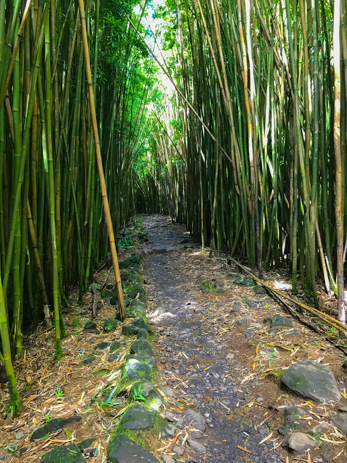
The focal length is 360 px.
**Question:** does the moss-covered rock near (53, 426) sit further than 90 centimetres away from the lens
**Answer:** yes

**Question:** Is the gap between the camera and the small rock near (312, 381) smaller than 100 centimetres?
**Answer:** no

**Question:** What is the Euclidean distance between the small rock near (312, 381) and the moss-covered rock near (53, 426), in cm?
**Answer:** Close to 153.1 centimetres.

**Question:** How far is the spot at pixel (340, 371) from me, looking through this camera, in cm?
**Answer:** Its depth is about 231.3 centimetres.

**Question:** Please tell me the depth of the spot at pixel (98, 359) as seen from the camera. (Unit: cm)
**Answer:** Roughly 262.1 centimetres from the viewpoint.

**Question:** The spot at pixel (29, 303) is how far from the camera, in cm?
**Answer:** 283.8 centimetres or so.

